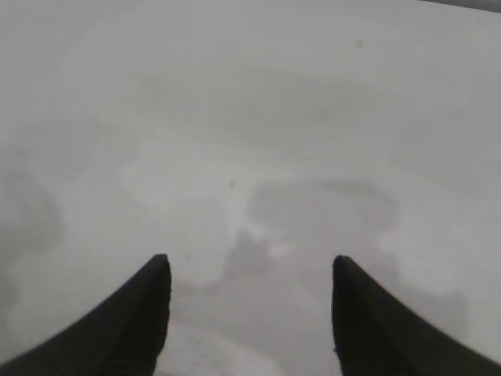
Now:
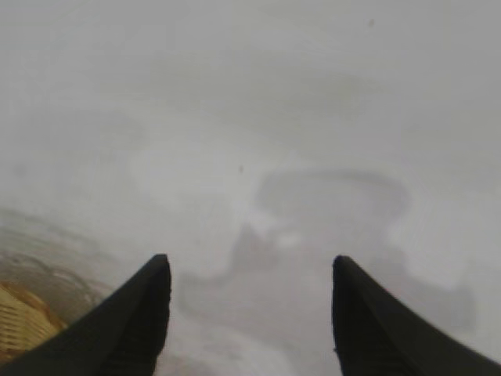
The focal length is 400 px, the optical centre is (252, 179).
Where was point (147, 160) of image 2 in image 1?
[140, 170]
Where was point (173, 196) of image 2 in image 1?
[166, 205]
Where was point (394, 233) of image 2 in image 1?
[386, 241]
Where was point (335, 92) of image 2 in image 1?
[326, 103]
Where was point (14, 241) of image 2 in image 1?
[5, 252]
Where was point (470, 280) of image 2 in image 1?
[460, 287]
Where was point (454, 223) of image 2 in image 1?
[444, 230]
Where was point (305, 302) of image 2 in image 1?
[299, 310]
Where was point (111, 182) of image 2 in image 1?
[104, 192]
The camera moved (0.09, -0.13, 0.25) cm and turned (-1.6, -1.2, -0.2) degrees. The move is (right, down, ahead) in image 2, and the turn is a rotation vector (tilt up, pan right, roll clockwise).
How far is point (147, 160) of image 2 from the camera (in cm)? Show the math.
Match in image 1: (140, 170)
Lens distortion: small
Without the rotation = (140, 170) rotated by (1.6, 1.2, 0.2) degrees = (149, 159)
Disparity in x = 149 − 147 = 2 px, too small to triangulate
Depth by eye ≈ 25.2 cm
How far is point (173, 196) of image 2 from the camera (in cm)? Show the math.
Match in image 1: (166, 205)
Lens distortion: small
Without the rotation = (166, 205) rotated by (1.6, 1.2, 0.2) degrees = (175, 193)
Disparity in y = 193 − 196 = -3 px, too small to triangulate
Depth by eye ≈ 24.5 cm
